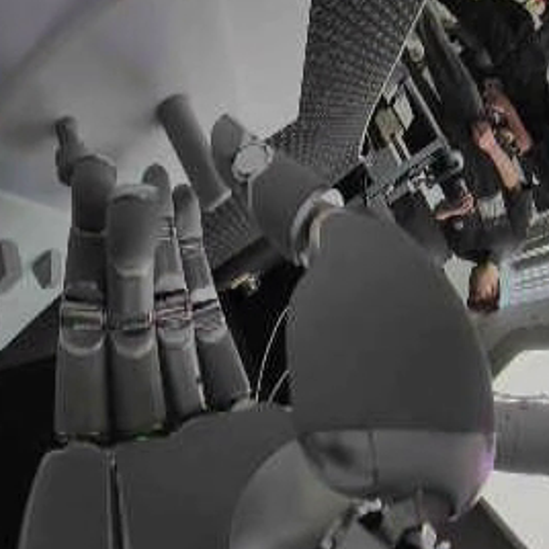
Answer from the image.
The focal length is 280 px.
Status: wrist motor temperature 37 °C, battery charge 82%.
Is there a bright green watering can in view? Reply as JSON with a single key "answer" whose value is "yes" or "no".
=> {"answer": "no"}
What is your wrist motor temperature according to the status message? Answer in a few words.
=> 37 °C
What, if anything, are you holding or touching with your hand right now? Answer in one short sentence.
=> I don't appear to be gripping anything, though a grey cylinder is close to my fingertips.
What's the depth of the short upright peg @ <189, 144> in this frame?
=> ~105 millimeters
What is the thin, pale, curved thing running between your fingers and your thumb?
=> A thin cable or wire
How far away from the viewer does the spot @ <119, 48> sit?
=> ~72 millimeters
